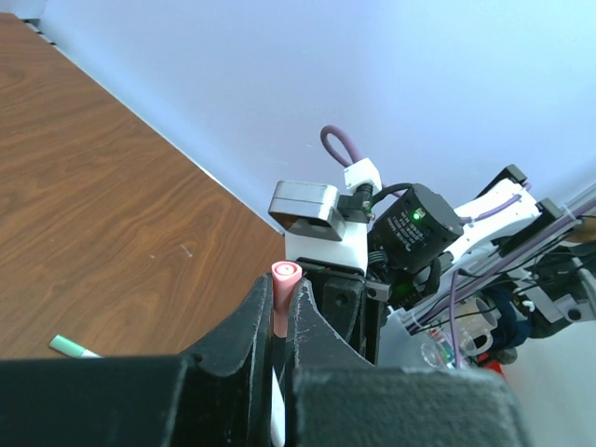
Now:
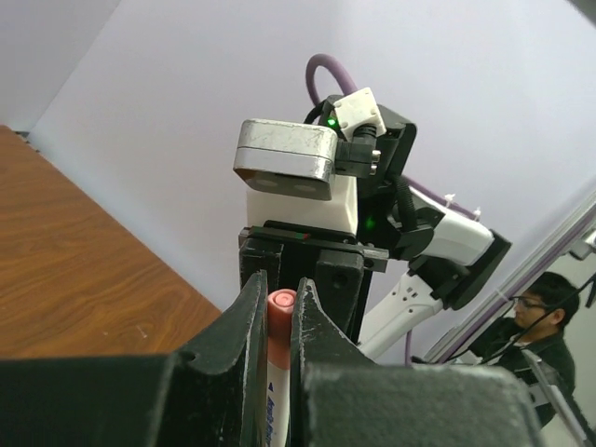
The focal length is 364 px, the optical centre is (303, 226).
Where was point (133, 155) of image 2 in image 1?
[158, 45]
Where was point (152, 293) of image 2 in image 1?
[193, 207]
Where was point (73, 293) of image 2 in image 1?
[115, 216]
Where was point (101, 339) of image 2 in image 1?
[149, 262]
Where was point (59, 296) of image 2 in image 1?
[102, 221]
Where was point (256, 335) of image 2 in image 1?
on the gripper
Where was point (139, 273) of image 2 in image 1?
[178, 185]
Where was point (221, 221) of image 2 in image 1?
[259, 122]
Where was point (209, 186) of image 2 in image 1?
[244, 82]
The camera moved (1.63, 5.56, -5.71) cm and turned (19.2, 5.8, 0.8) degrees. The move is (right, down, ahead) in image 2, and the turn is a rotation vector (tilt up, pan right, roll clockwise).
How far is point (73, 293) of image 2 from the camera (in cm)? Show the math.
Match in image 1: (115, 216)
Lens distortion: small
Corrected for the turn = (115, 216) rotated by (-19.2, -5.8, -0.8) degrees = (55, 348)
Disparity in y = 348 - 293 = 55 px
Pixels from centre = 348 - 226 = 122 px
Depth = (focal length * move down - pixels from centre * move ahead) / disparity = (364 * 5.56 - 122 * (-5.71)) / 55 = (2023.84 - (-696.62)) / 55 = 2720.46 / 55 = 49.5 cm
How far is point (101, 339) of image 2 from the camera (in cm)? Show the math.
Match in image 1: (149, 262)
Lens distortion: small
Corrected for the turn = (149, 262) rotated by (-19.2, -5.8, -0.8) degrees = (86, 403)
Disparity in y = 403 - 339 = 64 px
Pixels from centre = 403 - 226 = 177 px
Depth = (focal length * move down - pixels from centre * move ahead) / disparity = (364 * 5.56 - 177 * (-5.71)) / 64 = (2023.84 - (-1010.67)) / 64 = 3034.51 / 64 = 47.4 cm
